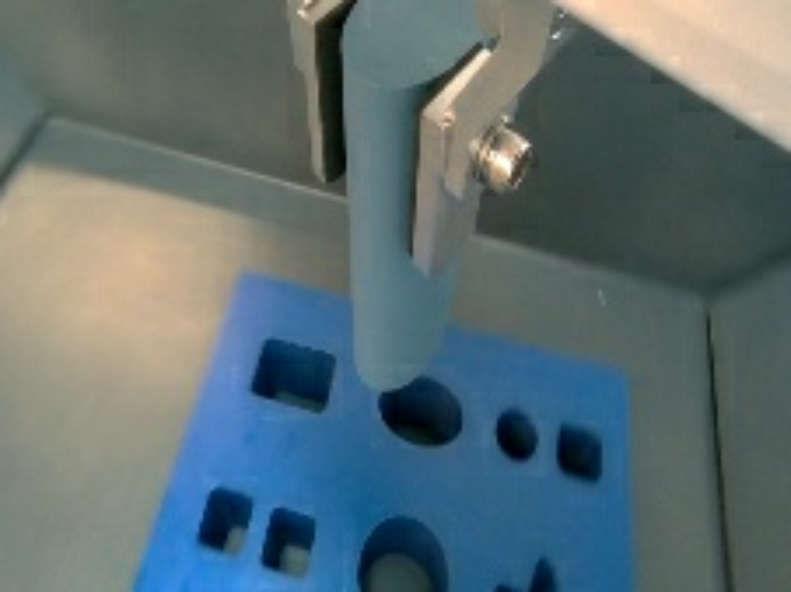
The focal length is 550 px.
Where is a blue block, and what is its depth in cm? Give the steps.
Pixel: (498, 478)
Edges: (159, 516), (628, 516)
Size in pixels = 628 - 159 = 469 px
Actual size ~ 23.2 cm
Depth = focal length * actual size / size in pixels = 550 * 23.2 / 469 = 27.2 cm
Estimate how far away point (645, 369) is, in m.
0.363
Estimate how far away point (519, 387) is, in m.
0.300
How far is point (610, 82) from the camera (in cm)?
32.3
